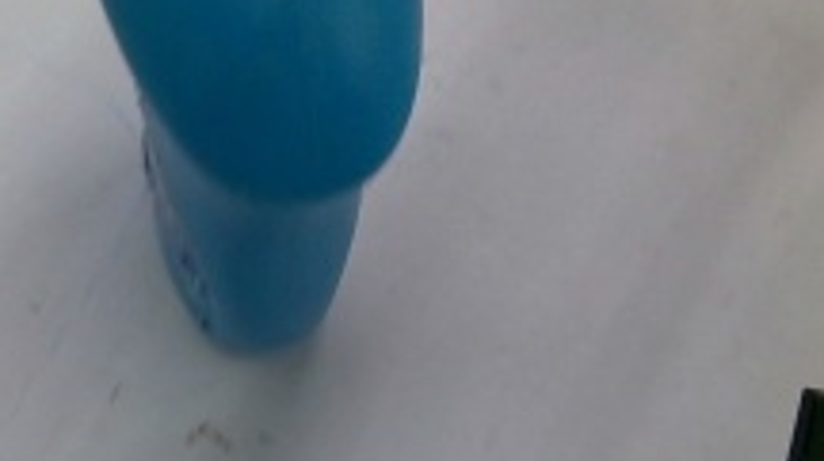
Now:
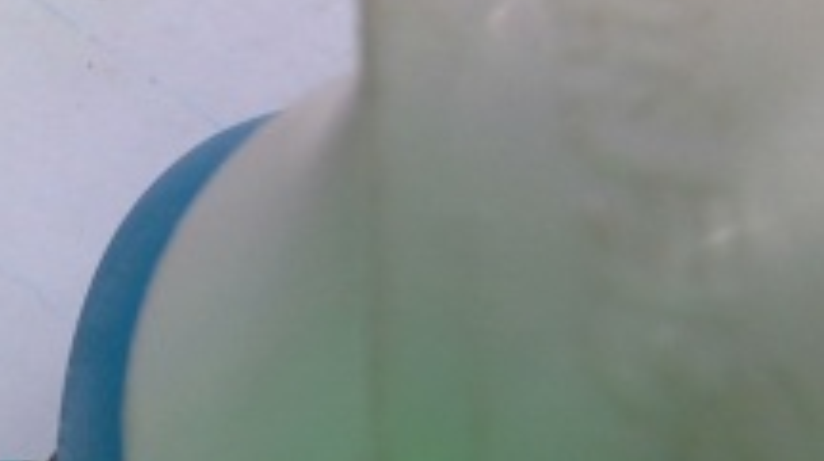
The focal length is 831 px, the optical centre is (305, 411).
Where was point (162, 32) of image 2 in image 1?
out of view
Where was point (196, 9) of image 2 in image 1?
out of view
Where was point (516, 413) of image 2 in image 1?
out of view
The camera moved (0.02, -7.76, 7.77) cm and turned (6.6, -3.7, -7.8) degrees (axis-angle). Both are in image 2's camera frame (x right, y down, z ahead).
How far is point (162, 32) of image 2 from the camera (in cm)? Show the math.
Match in image 1: out of view, so can't triangulate
Estimated depth ≈ 25.1 cm
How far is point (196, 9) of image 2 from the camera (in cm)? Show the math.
Match in image 1: out of view, so can't triangulate
Estimated depth ≈ 25.4 cm
